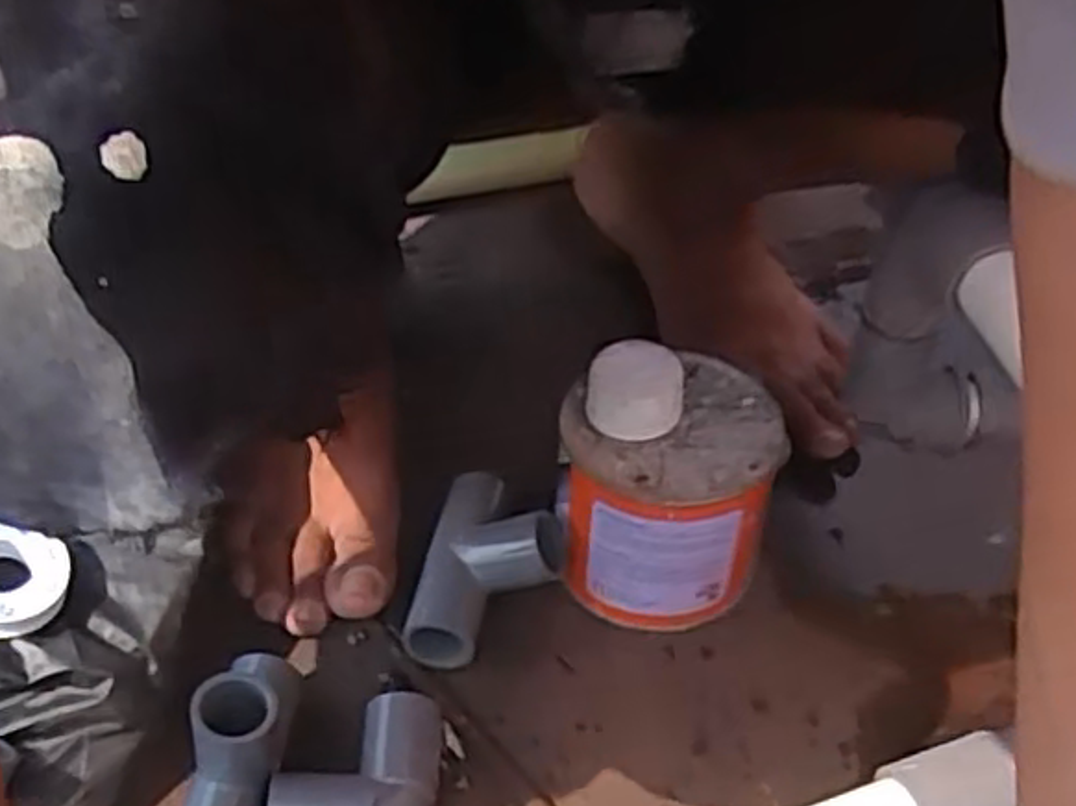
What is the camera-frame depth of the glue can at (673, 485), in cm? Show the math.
Edge pixels: (662, 345), (662, 632)
True span across the view ≈ 13.6 cm
Span in the image = 632 − 345 = 287 px
Focal length ≈ 1140 px
Depth = focal length × true span ÷ span in the image = 1140 × 13.6 ÷ 287 = 54.0 cm
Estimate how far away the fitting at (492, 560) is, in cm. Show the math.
Edge pixels: (502, 480), (436, 670)
True span across the view ≈ 9.6 cm
Span in the image = √((502 − 436)² + (670 − 480)²) = 201 px
Depth = focal length × true span ÷ span in the image = 1140 × 9.6 ÷ 201 = 54.4 cm
